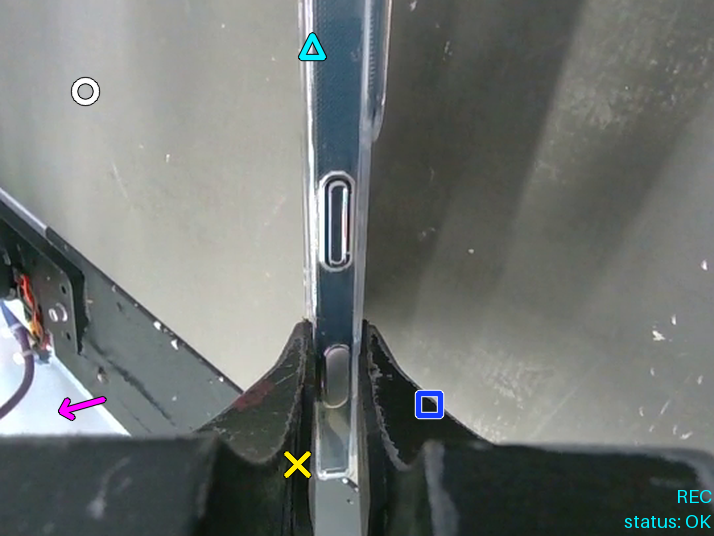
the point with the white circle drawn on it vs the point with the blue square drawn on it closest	The point with the blue square drawn on it.
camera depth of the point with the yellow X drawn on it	8 cm.
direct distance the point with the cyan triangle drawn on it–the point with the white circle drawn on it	23 cm.
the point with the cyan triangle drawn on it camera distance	8 cm.
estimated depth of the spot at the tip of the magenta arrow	45 cm.
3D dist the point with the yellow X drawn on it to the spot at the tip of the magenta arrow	46 cm.
